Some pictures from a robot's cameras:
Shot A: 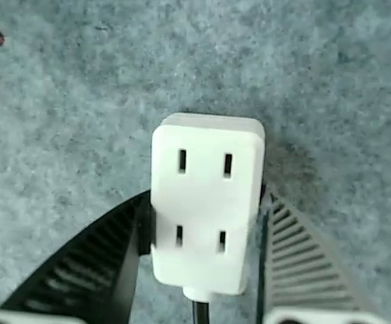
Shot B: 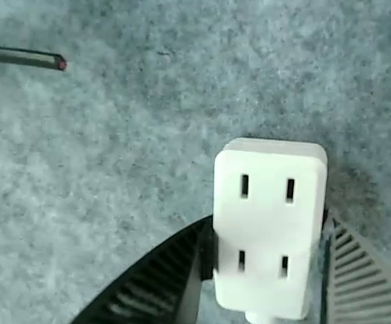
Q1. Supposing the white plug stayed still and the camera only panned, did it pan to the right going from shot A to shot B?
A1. No

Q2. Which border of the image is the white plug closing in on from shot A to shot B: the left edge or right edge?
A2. Right edge

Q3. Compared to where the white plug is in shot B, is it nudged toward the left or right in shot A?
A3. Left

